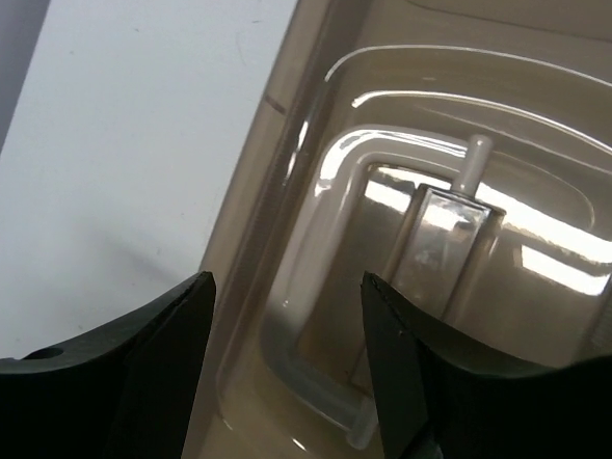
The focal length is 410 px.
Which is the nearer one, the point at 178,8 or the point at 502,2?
the point at 502,2

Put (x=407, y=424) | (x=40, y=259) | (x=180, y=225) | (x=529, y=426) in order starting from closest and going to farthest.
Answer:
(x=529, y=426)
(x=407, y=424)
(x=180, y=225)
(x=40, y=259)

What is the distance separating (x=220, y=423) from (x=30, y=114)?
0.520 m

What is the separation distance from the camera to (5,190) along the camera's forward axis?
569 millimetres

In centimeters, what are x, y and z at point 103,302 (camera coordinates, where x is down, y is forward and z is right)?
(8.9, 48.6, -24.5)

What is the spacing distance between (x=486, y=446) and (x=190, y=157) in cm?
43.4

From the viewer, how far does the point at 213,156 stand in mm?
436

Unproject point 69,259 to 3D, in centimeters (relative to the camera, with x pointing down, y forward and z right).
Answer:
(3.8, 51.3, -30.2)

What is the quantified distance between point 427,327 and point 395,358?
12 millimetres

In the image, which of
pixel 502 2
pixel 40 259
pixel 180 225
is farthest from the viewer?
pixel 40 259

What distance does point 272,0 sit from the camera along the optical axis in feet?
1.378

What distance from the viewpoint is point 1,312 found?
559mm

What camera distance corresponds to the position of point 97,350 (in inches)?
3.08

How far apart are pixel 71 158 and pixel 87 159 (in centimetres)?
3.2

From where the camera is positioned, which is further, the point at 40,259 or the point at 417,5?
the point at 40,259

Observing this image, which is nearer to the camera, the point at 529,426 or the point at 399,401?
the point at 529,426

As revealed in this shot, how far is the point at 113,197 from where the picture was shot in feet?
1.602

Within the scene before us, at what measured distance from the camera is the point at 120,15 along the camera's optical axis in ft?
1.648

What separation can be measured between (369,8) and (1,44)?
1.823 ft

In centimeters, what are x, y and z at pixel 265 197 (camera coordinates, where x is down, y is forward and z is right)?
(-2.1, 26.8, -2.7)

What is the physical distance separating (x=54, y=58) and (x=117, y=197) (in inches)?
9.05

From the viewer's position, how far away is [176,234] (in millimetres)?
450

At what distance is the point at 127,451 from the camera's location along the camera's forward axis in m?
0.079
